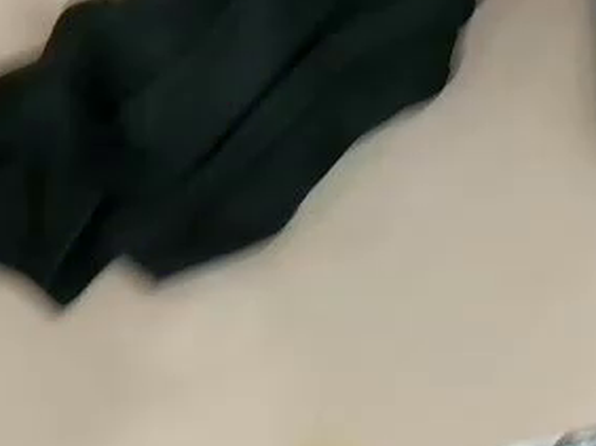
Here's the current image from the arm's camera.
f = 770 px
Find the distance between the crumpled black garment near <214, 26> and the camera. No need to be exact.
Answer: 33 cm
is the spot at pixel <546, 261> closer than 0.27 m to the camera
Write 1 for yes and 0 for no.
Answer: 0
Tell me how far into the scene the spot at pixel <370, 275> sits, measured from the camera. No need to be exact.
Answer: 42 cm
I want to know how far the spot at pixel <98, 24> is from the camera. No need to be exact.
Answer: 33 cm
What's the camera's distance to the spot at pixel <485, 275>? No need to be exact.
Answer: 43 cm
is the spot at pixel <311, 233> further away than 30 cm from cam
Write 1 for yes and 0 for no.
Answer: 1
